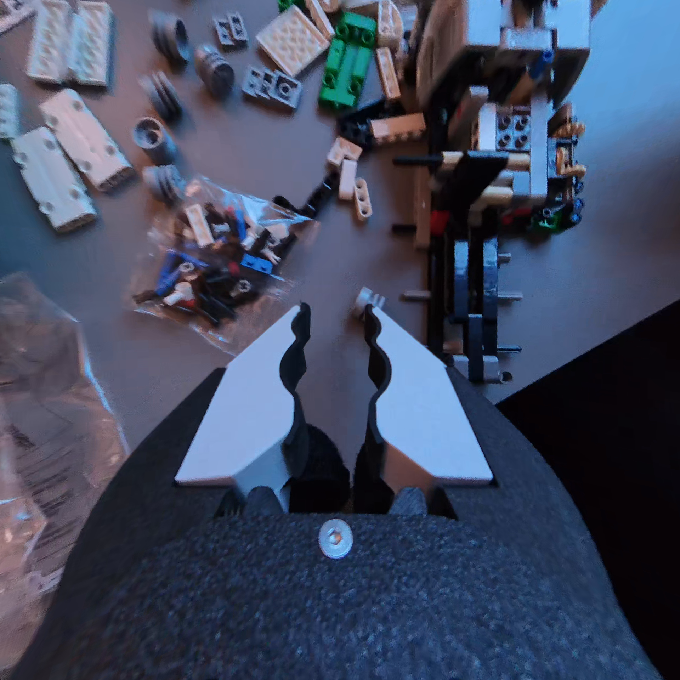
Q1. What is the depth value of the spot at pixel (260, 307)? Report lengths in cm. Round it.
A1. 17 centimetres.

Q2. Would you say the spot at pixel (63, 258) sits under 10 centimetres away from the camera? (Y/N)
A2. N.

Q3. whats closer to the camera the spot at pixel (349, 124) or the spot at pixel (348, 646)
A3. The spot at pixel (348, 646).

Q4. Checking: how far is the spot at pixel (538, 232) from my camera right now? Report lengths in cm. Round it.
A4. 18 centimetres.

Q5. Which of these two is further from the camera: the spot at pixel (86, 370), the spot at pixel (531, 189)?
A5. The spot at pixel (86, 370).

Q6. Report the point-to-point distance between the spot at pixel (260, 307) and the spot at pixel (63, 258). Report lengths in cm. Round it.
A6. 12 centimetres.

